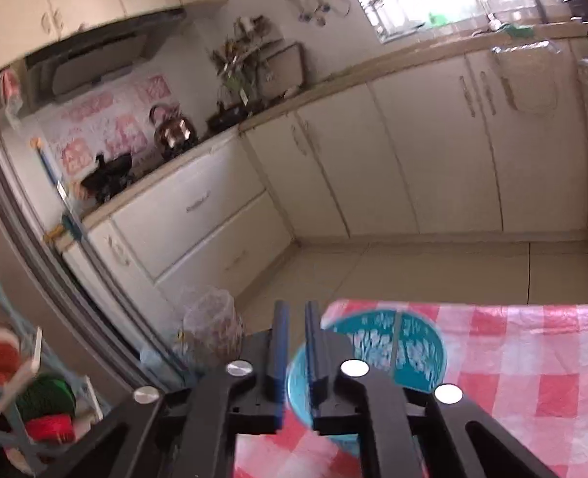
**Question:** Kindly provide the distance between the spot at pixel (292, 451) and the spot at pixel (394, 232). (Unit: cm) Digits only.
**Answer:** 111.1

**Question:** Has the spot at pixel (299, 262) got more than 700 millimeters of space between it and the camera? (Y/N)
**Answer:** Y

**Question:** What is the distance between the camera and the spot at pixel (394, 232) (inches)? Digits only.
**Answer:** 50.3

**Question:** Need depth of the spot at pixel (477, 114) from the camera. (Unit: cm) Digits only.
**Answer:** 76.0

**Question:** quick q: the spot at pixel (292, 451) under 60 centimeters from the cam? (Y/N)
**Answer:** Y

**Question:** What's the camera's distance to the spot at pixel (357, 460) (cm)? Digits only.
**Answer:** 26.5

